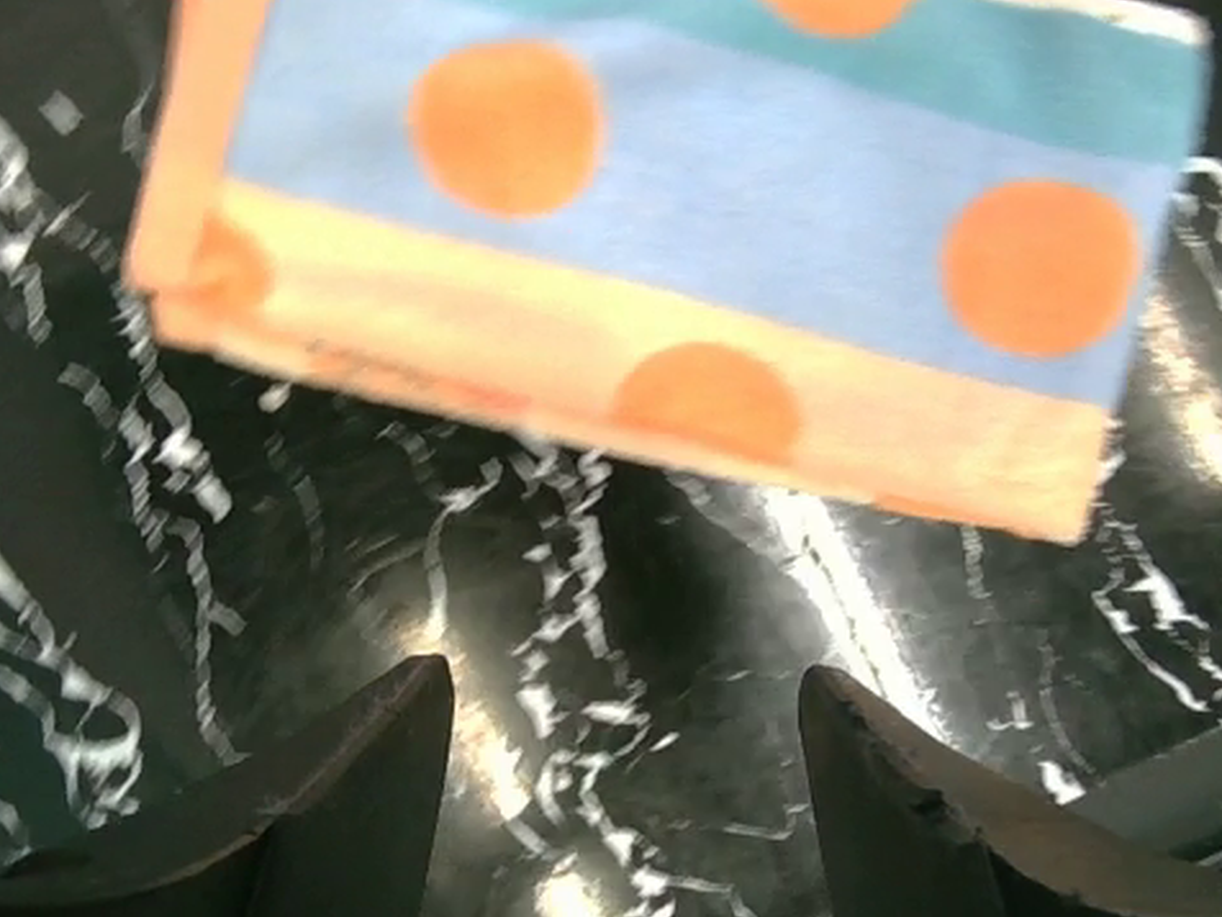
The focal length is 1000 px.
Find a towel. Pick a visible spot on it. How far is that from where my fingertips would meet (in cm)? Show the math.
Where the fingertips would meet: at (625, 697), depth ≈ 14.9 cm
Towel: at (661, 224), depth ≈ 24.8 cm
Ahead = object depth - fingertip depth = 24.8 - 14.9 = 9.9 cm
Right of the fingertips ≈ 0.8 cm
Down from the fingertips ≈ -10.4 cm
Distance = √(ahead² + right² + down²) = √(9.9² + 0.8² + (-10.4)²) = 14.4 cm
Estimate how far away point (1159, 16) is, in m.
0.24
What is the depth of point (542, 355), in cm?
24.8
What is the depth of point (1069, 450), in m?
0.25
